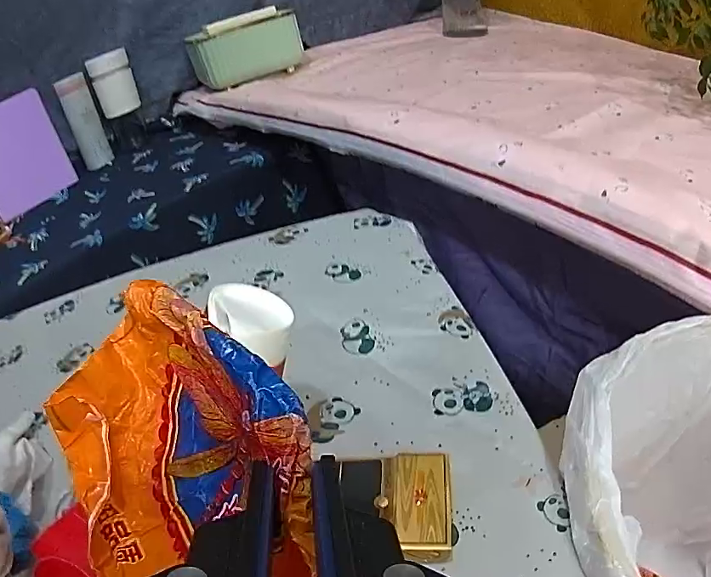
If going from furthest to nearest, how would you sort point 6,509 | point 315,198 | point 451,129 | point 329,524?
1. point 315,198
2. point 451,129
3. point 6,509
4. point 329,524

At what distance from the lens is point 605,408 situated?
24.0 centimetres

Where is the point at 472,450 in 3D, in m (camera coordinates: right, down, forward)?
(0.062, 0.083, 0.261)

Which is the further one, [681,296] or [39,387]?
[39,387]

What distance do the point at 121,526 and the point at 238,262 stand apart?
33.4 cm

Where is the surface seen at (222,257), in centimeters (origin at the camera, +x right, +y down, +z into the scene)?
(-11.8, -2.9, 46.2)

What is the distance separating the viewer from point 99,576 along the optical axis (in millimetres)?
125

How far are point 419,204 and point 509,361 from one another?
10.40 inches

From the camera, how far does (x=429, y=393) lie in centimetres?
30.0

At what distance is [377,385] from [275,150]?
55.0 cm

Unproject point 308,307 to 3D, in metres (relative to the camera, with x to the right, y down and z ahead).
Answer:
(-0.034, 0.014, 0.384)

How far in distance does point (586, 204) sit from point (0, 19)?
37.33 inches

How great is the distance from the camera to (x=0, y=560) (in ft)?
0.56

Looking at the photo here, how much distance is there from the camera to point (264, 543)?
0.08m

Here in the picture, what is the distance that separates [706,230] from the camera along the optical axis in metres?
0.32

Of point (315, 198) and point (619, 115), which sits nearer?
point (619, 115)

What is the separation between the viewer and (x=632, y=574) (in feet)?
0.58

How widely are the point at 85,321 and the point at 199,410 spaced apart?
13.52 inches

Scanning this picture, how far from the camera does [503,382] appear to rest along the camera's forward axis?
0.30 m

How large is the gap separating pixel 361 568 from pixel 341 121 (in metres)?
0.57

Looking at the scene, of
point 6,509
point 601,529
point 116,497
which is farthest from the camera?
point 6,509

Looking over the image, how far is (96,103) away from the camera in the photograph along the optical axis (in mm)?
872

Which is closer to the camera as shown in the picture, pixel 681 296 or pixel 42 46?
pixel 681 296
